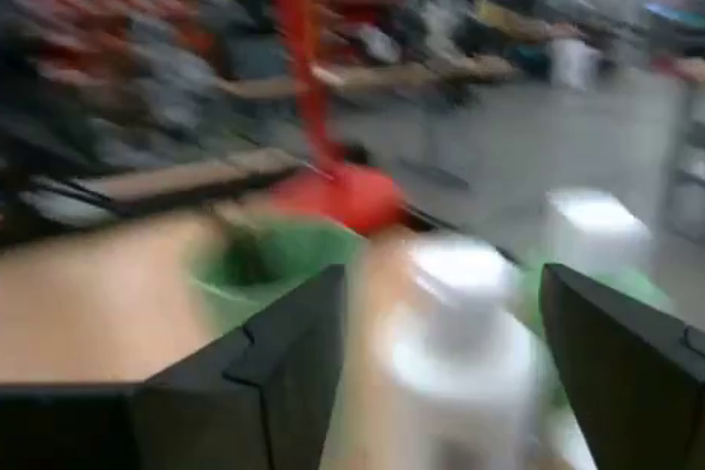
Q: I need to know whether the blurred white-capped bottle at (461, 334) is less than 0.9 in from the hand's fingertips. Yes or no?
A: No.
